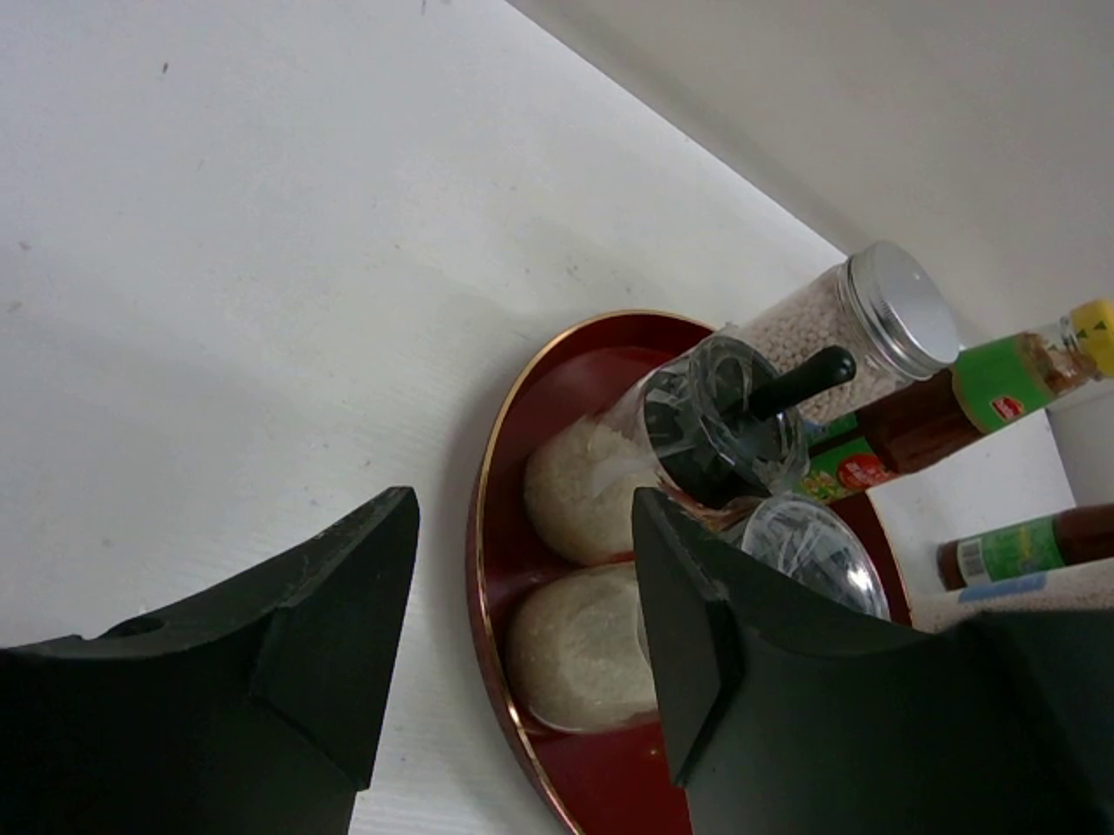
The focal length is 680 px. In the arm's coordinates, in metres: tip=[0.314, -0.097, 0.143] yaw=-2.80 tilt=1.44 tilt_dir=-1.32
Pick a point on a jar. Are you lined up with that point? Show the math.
Jar: pixel (876, 305)
Spot straight below the gripper: (322, 625)
Error right in the picture ≈ 0.141 m
Error up in the picture ≈ 0.106 m
Picture right, in the arm's axes = (cos(yaw), sin(yaw)) = (cos(-2.80), sin(-2.80)) = (-0.942, -0.335)
Picture up, in the arm's axes = (-sin(yaw), cos(yaw)) = (0.335, -0.942)
Move = error right × picture right + error up × picture up = 0.141 × (-0.942, -0.335) + 0.106 × (0.335, -0.942) = (-0.097, -0.147) m
Target = tip + move = (0.314, -0.097) + (-0.097, -0.147) = (0.217, -0.244) m
Length of the move = √((-0.097)² + (-0.147)²) = 0.176 m
Lined up (within 0.02 m)? 0.176 ≥ 0.02, so no
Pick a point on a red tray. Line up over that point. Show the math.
Red tray: pixel (604, 781)
Spot straight below the gripper: (322, 625)
Error right in the picture ≈ 0.125 m
Error up in the picture ≈ -0.048 m
Picture right, in the arm's axes = (cos(yaw), sin(yaw)) = (cos(-2.80), sin(-2.80)) = (-0.942, -0.335)
Picture up, in the arm's axes = (-sin(yaw), cos(yaw)) = (0.335, -0.942)
Move = error right × picture right + error up × picture up = 0.125 × (-0.942, -0.335) + (-0.048) × (0.335, -0.942) = (-0.134, 0.003) m
Target = tip + move = (0.314, -0.097) + (-0.134, 0.003) = (0.180, -0.094) m
Length of the move = √((-0.134)² + 0.003²) = 0.134 m
Lined up already (within 0.02 m)? 0.134 ≥ 0.02, so no
